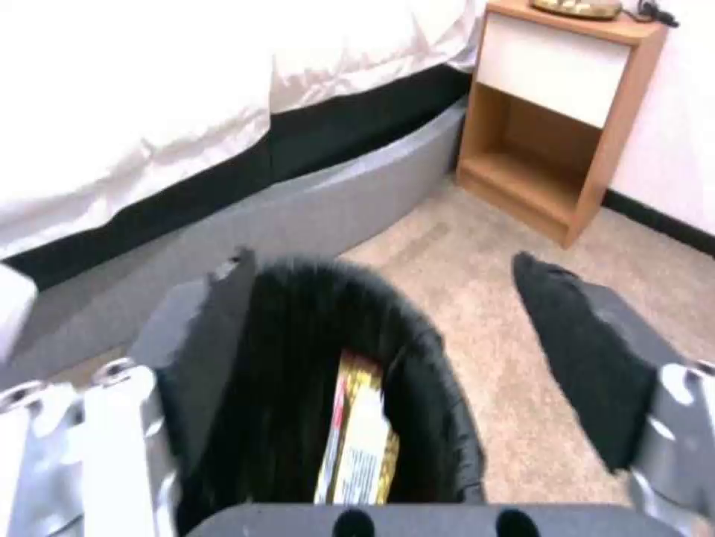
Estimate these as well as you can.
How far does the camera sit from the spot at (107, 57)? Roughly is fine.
48 cm
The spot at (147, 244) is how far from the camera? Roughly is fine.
67 cm
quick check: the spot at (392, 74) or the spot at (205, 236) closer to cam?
the spot at (205, 236)
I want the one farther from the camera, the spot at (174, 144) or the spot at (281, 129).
the spot at (281, 129)
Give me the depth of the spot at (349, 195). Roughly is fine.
92 cm
